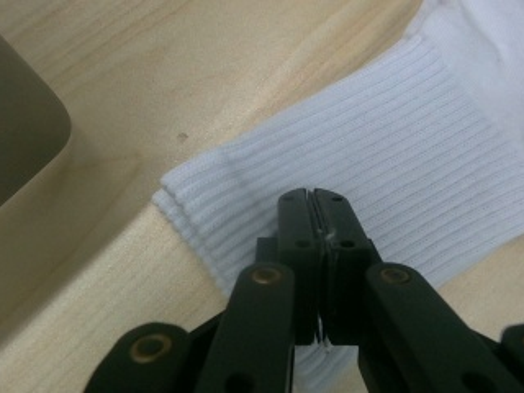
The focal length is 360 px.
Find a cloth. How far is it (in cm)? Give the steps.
Pixel: (462, 138)
Edge pixels: (371, 64), (462, 269)
Apparent span = sqrt((462 - 371)^2 + (269 - 64)^2) = 224 px
True span ≈ 7.9 cm
Depth = focal length * true span / apparent span = 360 * 7.9 / 224 = 12.7 cm
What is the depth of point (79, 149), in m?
0.11
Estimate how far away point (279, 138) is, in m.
0.12
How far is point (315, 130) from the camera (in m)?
0.12
